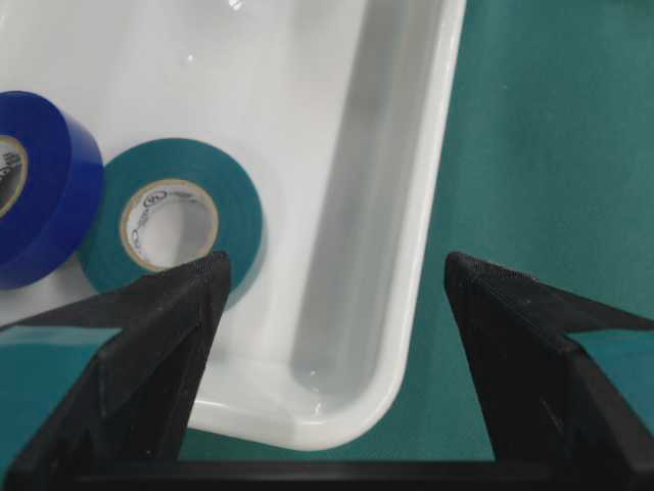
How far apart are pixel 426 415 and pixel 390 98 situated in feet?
0.420

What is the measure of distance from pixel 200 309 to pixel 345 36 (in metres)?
0.176

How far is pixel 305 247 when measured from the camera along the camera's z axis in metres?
0.259

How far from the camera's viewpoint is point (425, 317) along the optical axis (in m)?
0.252

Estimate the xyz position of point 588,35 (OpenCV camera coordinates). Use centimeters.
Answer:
(12.1, -9.2, 28.8)

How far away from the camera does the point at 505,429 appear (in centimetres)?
12.6

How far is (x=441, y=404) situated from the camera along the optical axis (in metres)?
0.242

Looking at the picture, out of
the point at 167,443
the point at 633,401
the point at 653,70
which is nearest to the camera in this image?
the point at 633,401

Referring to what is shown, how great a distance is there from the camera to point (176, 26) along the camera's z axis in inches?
11.28

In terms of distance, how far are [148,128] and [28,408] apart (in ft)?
0.652

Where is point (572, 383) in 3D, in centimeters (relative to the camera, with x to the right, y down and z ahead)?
(3.6, 2.0, 9.2)

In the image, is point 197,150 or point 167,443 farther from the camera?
point 197,150

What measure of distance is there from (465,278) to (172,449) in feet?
0.238

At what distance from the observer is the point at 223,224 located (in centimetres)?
24.2

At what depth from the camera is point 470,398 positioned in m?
0.243

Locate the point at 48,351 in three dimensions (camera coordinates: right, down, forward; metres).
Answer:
(-0.039, 0.016, 0.095)

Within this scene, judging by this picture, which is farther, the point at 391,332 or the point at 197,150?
the point at 197,150

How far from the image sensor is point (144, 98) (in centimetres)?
27.7

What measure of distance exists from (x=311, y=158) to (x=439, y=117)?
60 mm

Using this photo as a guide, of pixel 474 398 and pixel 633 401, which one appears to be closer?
pixel 633 401

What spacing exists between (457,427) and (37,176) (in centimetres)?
17.7

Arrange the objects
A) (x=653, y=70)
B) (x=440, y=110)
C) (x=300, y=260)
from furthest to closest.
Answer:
(x=653, y=70), (x=300, y=260), (x=440, y=110)

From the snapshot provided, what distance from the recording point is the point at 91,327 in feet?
0.346
